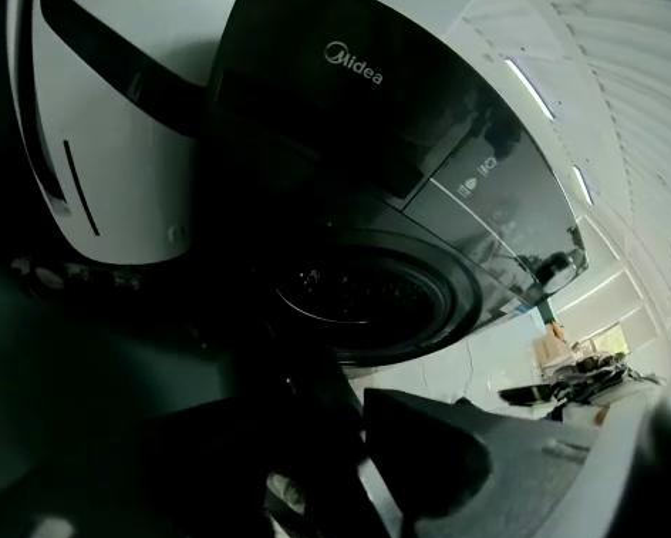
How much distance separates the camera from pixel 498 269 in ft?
0.822

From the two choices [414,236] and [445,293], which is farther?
[445,293]

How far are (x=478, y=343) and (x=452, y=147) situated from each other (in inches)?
91.98

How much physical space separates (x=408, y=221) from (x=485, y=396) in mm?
2250

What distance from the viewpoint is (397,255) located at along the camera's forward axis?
9.99 inches

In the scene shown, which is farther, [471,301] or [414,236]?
[471,301]

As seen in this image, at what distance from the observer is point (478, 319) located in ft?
1.139

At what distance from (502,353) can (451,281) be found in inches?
103.81

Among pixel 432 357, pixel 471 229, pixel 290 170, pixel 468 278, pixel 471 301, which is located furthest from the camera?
pixel 432 357

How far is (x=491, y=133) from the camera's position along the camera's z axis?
141 millimetres

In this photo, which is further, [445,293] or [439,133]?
[445,293]

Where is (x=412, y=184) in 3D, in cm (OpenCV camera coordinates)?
(7.0, -7.6, 18.4)

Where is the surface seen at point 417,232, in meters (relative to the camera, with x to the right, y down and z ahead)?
(0.088, -0.039, 0.224)

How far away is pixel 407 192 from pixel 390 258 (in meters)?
0.089

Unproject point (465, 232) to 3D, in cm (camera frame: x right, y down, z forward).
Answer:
(14.0, -4.0, 21.5)

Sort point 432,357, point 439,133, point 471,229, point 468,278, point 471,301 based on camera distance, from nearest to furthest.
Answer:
point 439,133 → point 471,229 → point 468,278 → point 471,301 → point 432,357

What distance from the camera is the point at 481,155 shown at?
156 mm

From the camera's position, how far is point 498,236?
8.38 inches

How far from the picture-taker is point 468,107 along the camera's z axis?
131 mm

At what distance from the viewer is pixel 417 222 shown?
214 mm

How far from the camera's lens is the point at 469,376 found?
1.615 meters

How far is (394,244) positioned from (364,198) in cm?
6.7

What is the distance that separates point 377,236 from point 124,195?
467 millimetres
